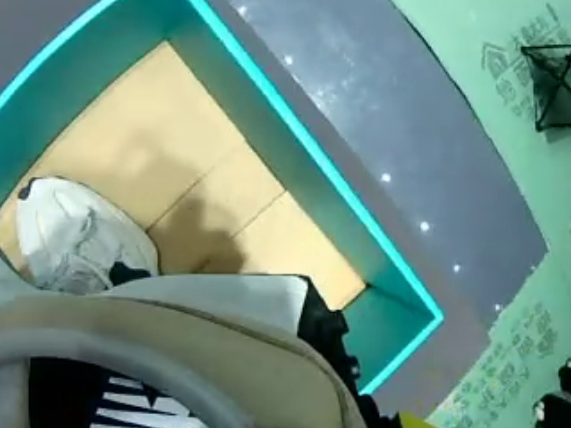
Of the two, the point at <233, 86> and the point at <509, 317>, which is closest to the camera?
Answer: point at <233, 86>
Can you measure the point at <77, 151> to the point at <419, 108>, in meters? A rough figure will do. Leave out the unit.
Answer: 1.2
Work out which of the point at <419, 108> and the point at <548, 371> is closer to the camera.
Answer: point at <419, 108>
Camera-to-point at <412, 402> range, in meters? A rough figure will do. Leave out the unit.
Answer: 0.5
